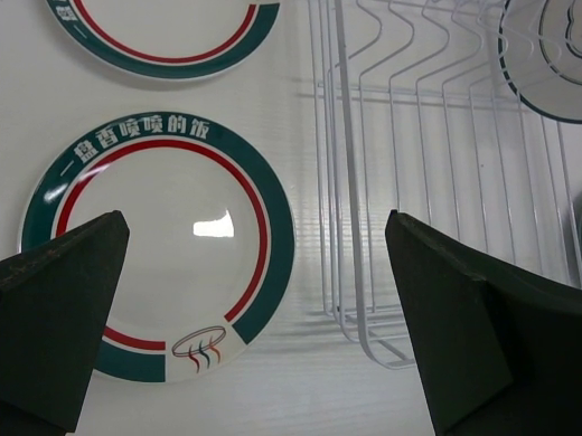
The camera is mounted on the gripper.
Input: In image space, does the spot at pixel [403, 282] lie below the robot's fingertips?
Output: yep
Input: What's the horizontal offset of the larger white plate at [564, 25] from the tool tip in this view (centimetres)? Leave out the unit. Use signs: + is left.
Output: -27
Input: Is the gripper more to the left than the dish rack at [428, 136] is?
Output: yep
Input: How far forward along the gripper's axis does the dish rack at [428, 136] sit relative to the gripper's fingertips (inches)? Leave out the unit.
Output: 9
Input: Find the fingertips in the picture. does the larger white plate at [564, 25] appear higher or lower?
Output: higher
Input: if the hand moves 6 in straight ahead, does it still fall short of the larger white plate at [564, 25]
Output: yep
